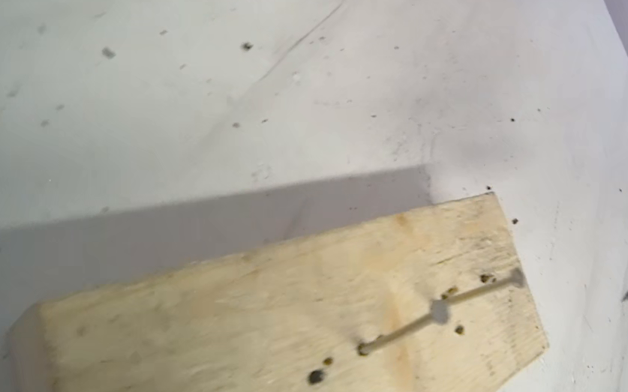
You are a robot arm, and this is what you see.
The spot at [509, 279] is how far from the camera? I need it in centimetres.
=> 23.7 centimetres
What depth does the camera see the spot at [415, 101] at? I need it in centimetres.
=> 30.4 centimetres
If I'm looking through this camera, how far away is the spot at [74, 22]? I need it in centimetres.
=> 20.5 centimetres
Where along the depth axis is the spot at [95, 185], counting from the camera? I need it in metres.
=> 0.191 metres
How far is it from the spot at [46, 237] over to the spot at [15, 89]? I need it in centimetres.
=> 4.8 centimetres
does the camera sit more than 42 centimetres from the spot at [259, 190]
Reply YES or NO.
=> NO
